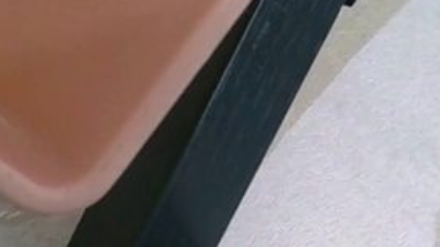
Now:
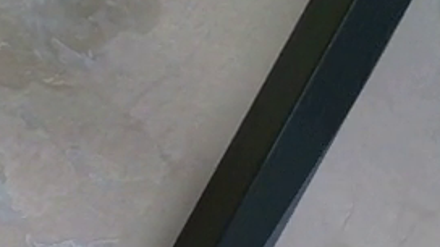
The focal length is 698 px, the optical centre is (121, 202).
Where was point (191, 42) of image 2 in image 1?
hidden
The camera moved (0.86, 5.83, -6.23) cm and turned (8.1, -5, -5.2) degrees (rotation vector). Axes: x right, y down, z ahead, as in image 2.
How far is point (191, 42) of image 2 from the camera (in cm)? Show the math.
In image 1: hidden, so can't triangulate
Depth by eye ~ 22.1 cm
